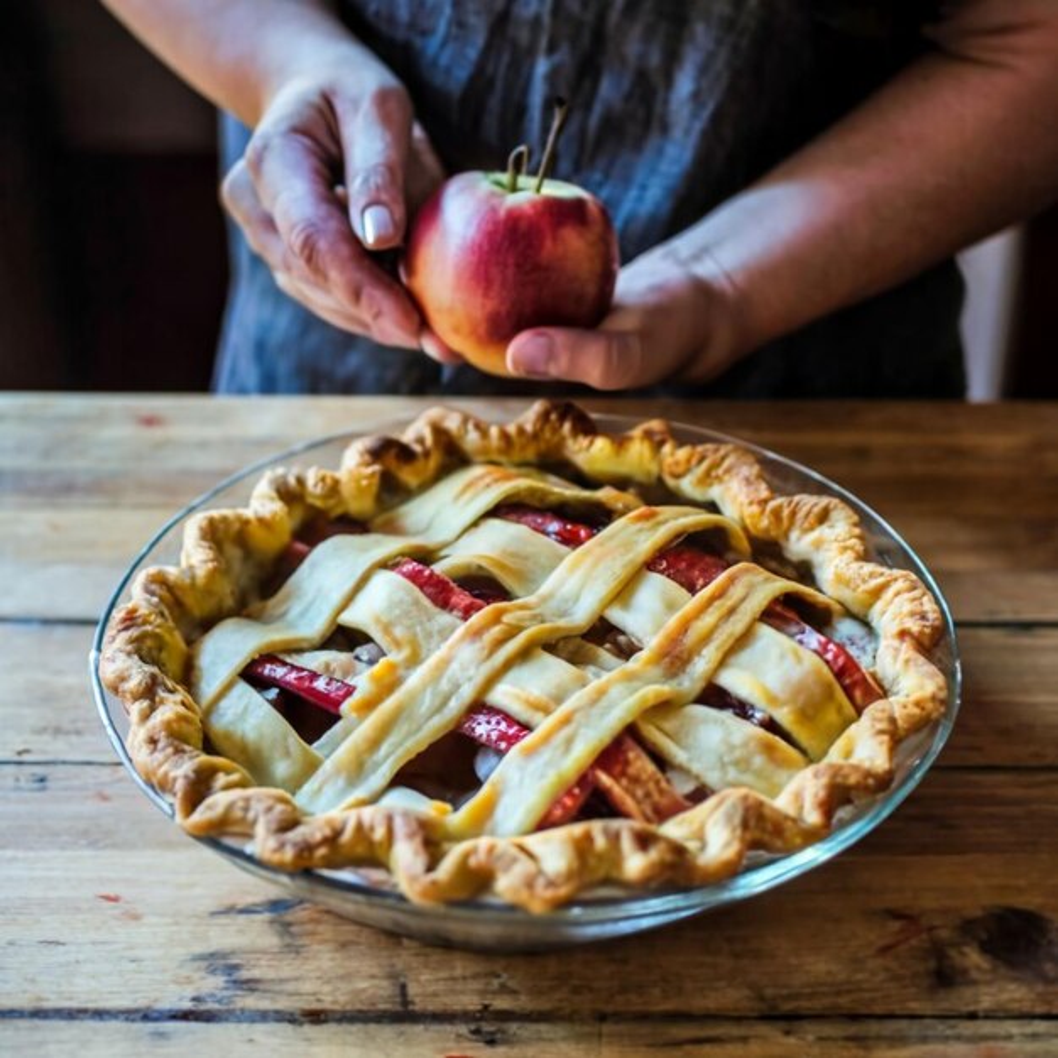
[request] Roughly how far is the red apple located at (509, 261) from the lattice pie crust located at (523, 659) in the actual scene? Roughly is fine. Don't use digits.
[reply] seventeen centimetres
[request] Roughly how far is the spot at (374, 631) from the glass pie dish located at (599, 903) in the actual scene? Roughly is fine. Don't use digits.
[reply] fourteen centimetres
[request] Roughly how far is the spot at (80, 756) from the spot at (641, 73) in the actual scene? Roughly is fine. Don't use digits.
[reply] thirty-seven centimetres
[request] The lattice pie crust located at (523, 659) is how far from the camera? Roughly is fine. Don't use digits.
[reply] sixty-two centimetres
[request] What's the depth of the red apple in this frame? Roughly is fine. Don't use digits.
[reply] seventy-two centimetres
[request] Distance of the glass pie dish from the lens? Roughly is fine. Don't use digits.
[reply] fifty-three centimetres
